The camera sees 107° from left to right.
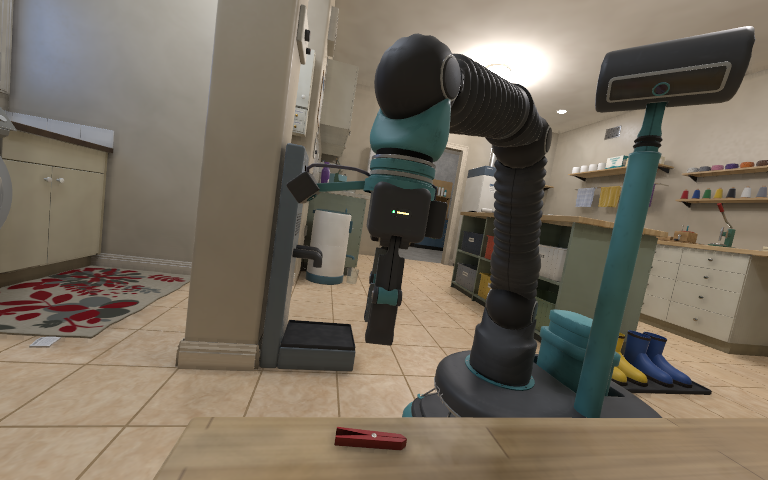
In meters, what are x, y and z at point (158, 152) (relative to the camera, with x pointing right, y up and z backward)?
(-1.723, 0.669, -2.197)

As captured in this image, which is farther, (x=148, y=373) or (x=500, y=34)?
(x=500, y=34)

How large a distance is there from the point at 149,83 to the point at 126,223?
1065 mm

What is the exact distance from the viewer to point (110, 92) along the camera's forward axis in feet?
6.87

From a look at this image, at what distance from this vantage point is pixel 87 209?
2010 mm

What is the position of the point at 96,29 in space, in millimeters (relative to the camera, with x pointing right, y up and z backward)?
(-2038, 1492, -2037)

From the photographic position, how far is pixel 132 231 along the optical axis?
2.22 meters

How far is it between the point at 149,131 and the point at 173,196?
50.0 centimetres

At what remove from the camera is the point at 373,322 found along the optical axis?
0.26 metres

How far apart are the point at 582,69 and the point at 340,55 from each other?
297.0cm

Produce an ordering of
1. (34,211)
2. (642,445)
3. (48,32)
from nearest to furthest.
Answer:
1. (642,445)
2. (34,211)
3. (48,32)

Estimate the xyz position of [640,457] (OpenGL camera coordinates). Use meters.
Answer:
(0.293, -0.248, -0.328)

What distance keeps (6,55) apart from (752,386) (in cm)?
537.1

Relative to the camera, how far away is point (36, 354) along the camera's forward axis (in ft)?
3.58

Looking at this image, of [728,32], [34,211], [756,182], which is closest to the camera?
[728,32]

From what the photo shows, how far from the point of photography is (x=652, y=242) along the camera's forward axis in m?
1.99

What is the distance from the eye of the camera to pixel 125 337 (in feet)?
4.26

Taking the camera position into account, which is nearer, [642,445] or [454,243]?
[642,445]

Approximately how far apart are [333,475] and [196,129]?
265.3 cm

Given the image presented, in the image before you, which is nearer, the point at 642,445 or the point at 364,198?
the point at 642,445

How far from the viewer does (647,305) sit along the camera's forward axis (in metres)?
3.07

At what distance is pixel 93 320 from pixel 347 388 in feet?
4.25

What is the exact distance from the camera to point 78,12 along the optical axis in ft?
6.58
